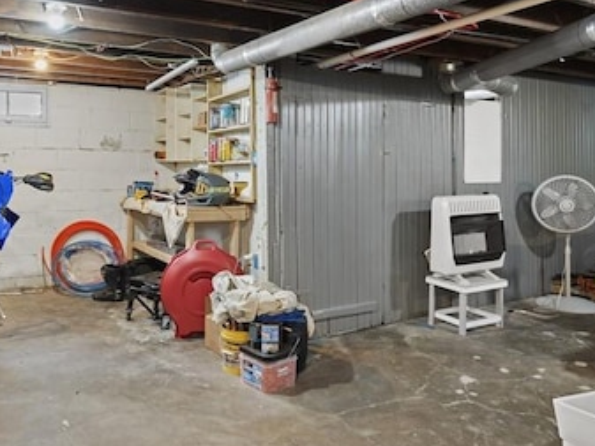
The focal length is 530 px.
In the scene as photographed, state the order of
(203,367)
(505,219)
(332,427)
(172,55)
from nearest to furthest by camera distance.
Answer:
(332,427) < (203,367) < (172,55) < (505,219)

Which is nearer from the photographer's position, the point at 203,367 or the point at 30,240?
the point at 203,367

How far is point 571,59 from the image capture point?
15.0ft

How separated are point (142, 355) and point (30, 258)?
96.0 inches

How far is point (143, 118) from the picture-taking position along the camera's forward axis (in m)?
5.65

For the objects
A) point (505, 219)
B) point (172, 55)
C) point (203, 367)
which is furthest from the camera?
point (505, 219)

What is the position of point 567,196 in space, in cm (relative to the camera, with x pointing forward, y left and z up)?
(468, -221, 25)

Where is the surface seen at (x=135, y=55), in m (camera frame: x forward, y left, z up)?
(3.96, 1.29, 1.33)

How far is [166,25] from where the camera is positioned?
10.2 feet

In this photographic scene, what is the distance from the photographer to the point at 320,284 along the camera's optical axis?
160 inches

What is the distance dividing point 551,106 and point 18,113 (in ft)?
17.1

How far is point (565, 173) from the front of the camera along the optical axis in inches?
217

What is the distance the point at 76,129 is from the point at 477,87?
12.6ft

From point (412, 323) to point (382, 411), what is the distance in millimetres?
1693

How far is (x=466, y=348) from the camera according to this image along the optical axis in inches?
152

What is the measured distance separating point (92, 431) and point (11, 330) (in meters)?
1.85

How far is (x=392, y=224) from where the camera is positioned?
4411mm

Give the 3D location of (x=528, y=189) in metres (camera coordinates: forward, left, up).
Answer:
(5.21, -2.13, 0.34)

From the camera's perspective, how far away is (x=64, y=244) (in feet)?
17.2

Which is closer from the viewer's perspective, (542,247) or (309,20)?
(309,20)

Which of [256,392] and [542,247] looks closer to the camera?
[256,392]

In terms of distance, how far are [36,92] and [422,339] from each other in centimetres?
424

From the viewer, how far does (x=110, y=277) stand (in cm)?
477
